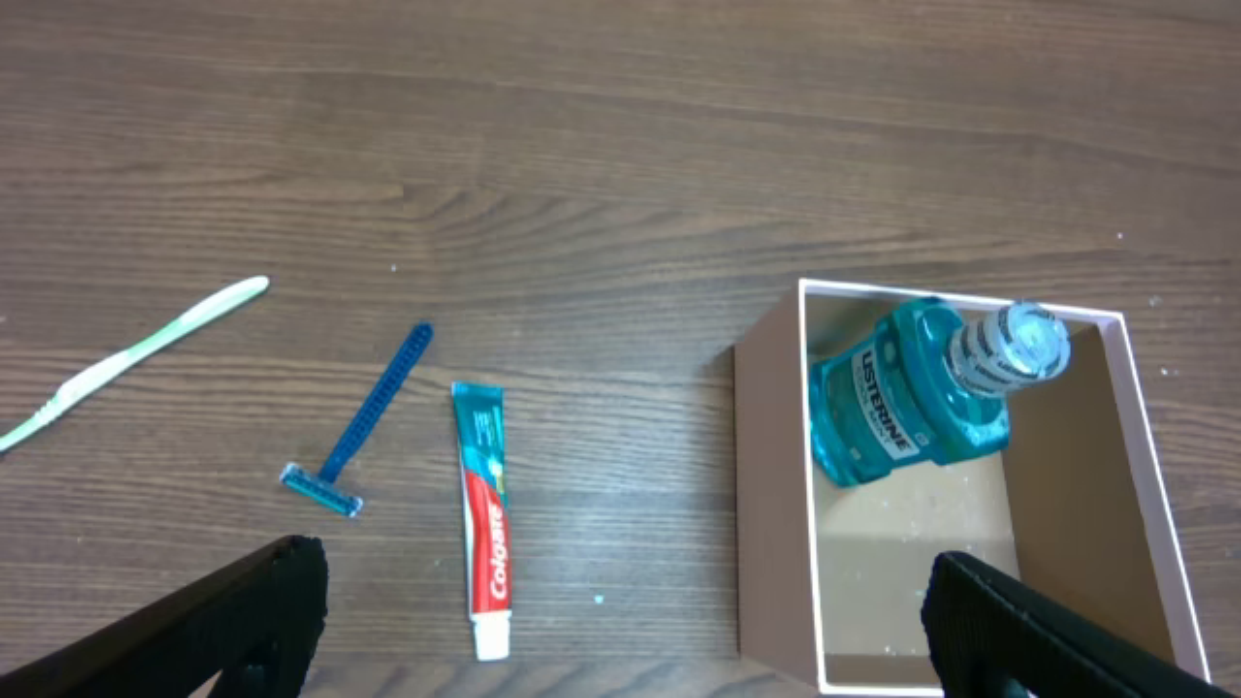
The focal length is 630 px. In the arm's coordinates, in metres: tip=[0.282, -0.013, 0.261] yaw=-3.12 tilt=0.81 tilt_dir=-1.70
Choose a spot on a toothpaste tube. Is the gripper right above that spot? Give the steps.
Toothpaste tube: pixel (476, 398)
Spot straight below the gripper: (539, 572)
Gap right in the image: about -0.042 m
Gap up in the image: about 0.093 m
Image right, in the arm's axes = (cos(yaw), sin(yaw)) = (cos(-3.12), sin(-3.12)) = (-1.000, -0.022)
Image up, in the arm's axes = (-sin(yaw), cos(yaw)) = (0.022, -1.000)
Move = gap right * image right + gap up * image up = -0.042 * (-1.000, -0.022) + 0.093 * (0.022, -1.000) = (0.044, -0.092) m
Goal = tip + move = (0.282, -0.013) + (0.044, -0.092) = (0.326, -0.105) m
Distance to move = sqrt(0.044^2 + (-0.092)^2) = 0.102 m
Lined up (within 0.02 m)? 0.102 >= 0.02, so no
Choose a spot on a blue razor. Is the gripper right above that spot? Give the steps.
Blue razor: pixel (317, 485)
Spot straight below the gripper: (539, 572)
Gap right in the image: about -0.121 m
Gap up in the image: about 0.043 m
Image right, in the arm's axes = (cos(yaw), sin(yaw)) = (cos(-3.12), sin(-3.12)) = (-1.000, -0.022)
Image up, in the arm's axes = (-sin(yaw), cos(yaw)) = (0.022, -1.000)
Move = gap right * image right + gap up * image up = -0.121 * (-1.000, -0.022) + 0.043 * (0.022, -1.000) = (0.122, -0.040) m
Goal = tip + move = (0.282, -0.013) + (0.122, -0.040) = (0.404, -0.053) m
Distance to move = sqrt(0.122^2 + (-0.040)^2) = 0.128 m
Lined up (within 0.02 m)? 0.128 >= 0.02, so no
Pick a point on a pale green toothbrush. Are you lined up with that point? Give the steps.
Pale green toothbrush: pixel (225, 299)
Spot straight below the gripper: (539, 572)
Gap right in the image: about -0.190 m
Gap up in the image: about 0.147 m
Image right, in the arm's axes = (cos(yaw), sin(yaw)) = (cos(-3.12), sin(-3.12)) = (-1.000, -0.022)
Image up, in the arm's axes = (-sin(yaw), cos(yaw)) = (0.022, -1.000)
Move = gap right * image right + gap up * image up = -0.190 * (-1.000, -0.022) + 0.147 * (0.022, -1.000) = (0.193, -0.143) m
Goal = tip + move = (0.282, -0.013) + (0.193, -0.143) = (0.475, -0.156) m
Distance to move = sqrt(0.193^2 + (-0.143)^2) = 0.240 m
Lined up (within 0.02 m)? 0.240 >= 0.02, so no
